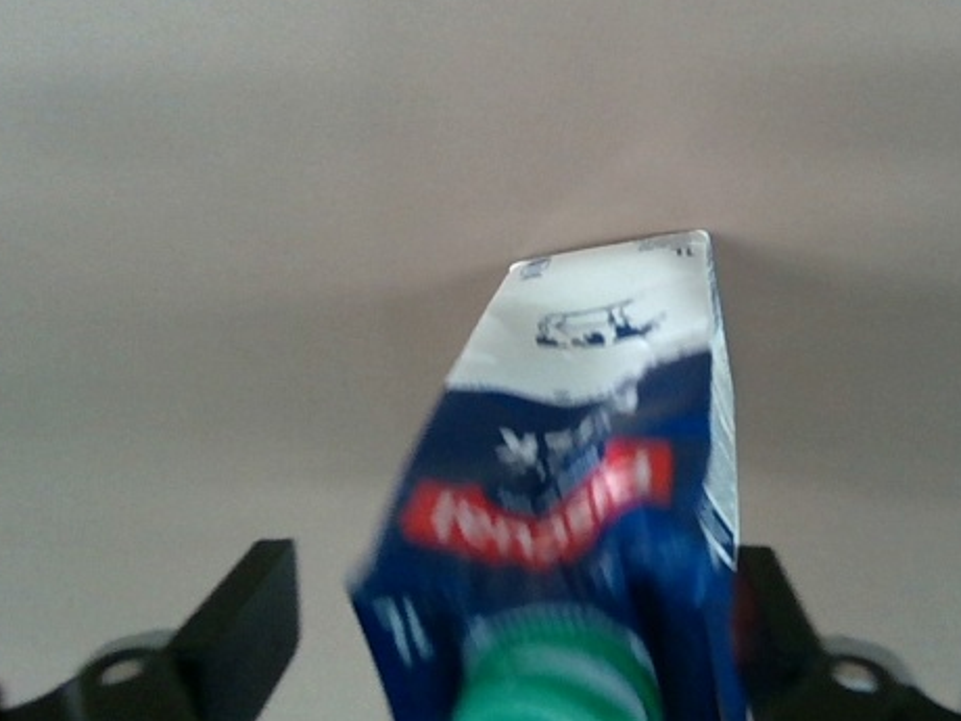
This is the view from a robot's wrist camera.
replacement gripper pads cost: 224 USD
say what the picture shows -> A blue and white carton with a green cap sits between two dark gripper fingers against a plain beige-grey background.
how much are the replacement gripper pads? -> 224 USD
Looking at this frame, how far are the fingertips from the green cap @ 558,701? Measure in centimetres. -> 3.5
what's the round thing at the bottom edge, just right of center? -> It's a green screw cap.
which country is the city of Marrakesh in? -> Marrakesh is in Morocco.
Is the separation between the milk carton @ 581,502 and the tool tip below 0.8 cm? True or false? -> false
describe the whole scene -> A blue and white carton with a red banner and a green cap is seen from its cap end, between two dark gripper fingers. The background is a plain beige-grey surface with soft shadows. The near part of the carton is blurry.
